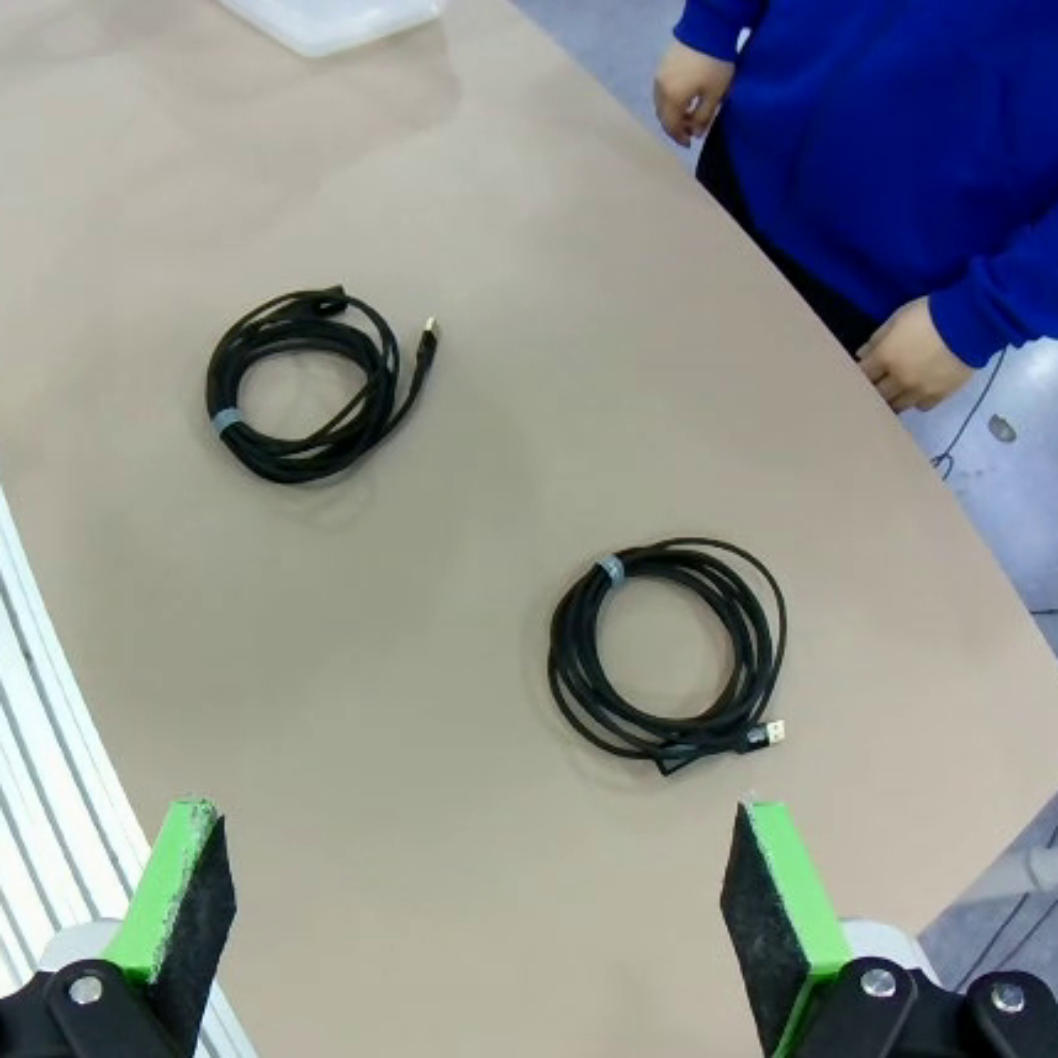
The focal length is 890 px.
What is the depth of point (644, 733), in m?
0.505
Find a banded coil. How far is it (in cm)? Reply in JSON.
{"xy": [368, 368], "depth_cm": 56.2}
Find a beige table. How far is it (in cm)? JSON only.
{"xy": [146, 198], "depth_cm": 61.4}
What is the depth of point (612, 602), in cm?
53.2
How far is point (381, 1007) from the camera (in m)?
0.435
